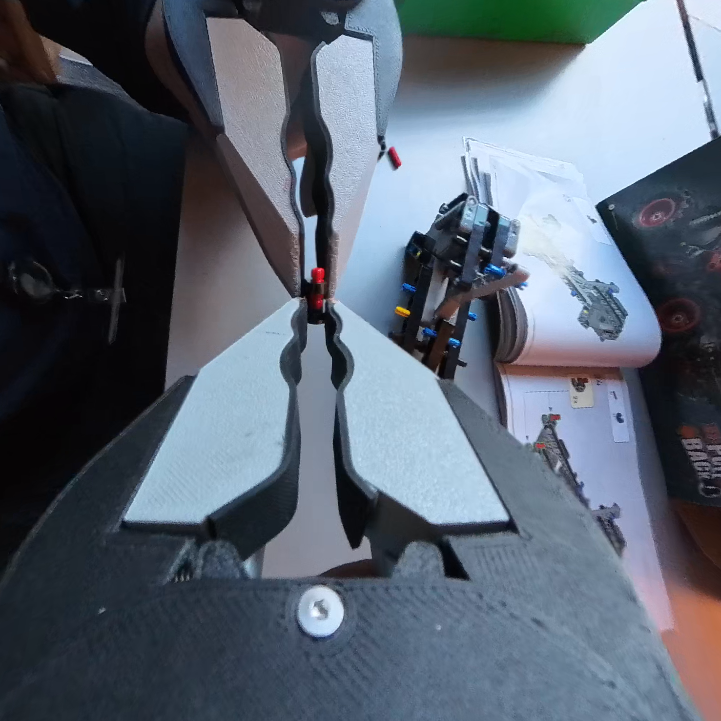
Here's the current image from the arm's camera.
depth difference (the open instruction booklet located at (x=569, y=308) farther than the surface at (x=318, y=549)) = 7cm.
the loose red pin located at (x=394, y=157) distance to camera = 29cm.
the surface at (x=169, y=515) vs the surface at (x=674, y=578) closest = The surface at (x=169, y=515).
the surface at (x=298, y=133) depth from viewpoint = 19cm.
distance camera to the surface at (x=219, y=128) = 13cm.
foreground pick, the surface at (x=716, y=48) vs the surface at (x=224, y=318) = The surface at (x=224, y=318).
